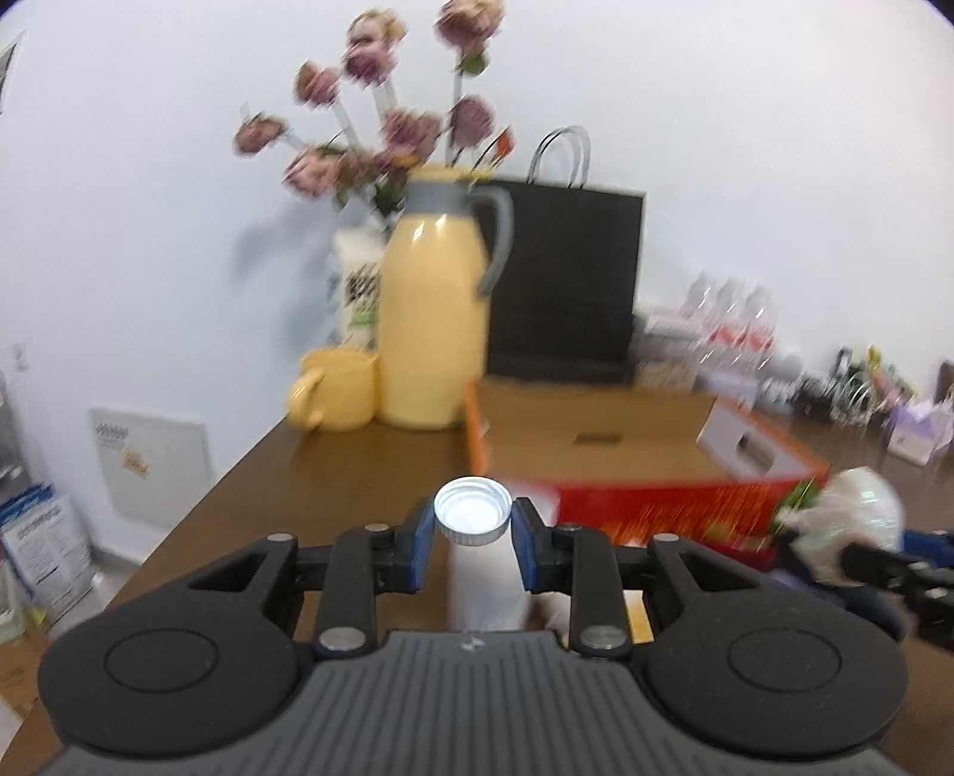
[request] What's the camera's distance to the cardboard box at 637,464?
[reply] About 47.9 cm from the camera.
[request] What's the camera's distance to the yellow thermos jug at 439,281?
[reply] About 48.6 cm from the camera.
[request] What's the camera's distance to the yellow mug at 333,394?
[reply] About 49.9 cm from the camera.
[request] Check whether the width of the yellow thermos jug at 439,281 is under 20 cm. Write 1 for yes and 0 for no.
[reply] 1
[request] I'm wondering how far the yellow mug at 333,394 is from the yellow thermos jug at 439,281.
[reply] roughly 17.8 cm
